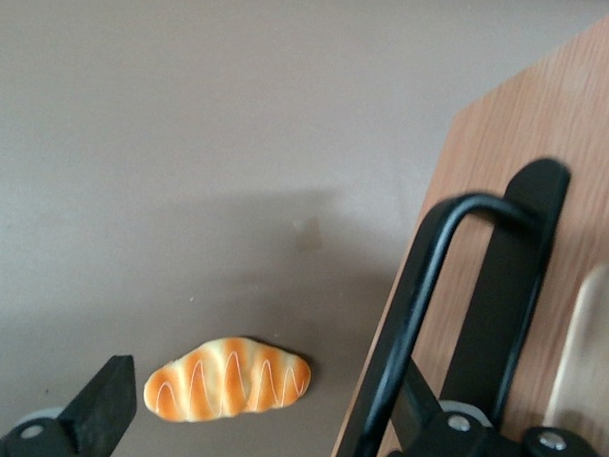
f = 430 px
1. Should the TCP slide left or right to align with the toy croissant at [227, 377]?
Left.
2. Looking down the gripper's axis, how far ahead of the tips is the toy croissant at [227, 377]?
6.1 in.
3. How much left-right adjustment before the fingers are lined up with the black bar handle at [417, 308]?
1.9 in right.
